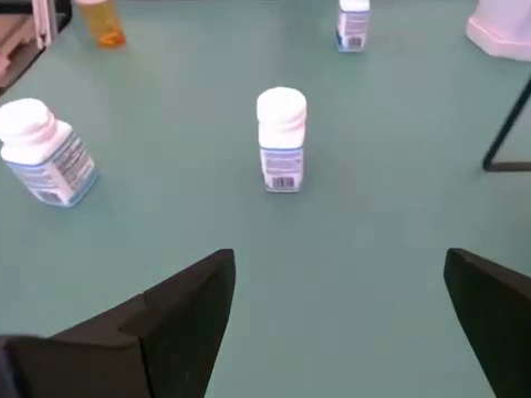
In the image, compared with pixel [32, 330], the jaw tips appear higher.
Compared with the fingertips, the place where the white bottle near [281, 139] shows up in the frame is higher.
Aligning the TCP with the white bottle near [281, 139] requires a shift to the left.
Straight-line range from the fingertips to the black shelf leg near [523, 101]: 0.261 meters.
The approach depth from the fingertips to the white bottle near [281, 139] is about 0.181 meters.
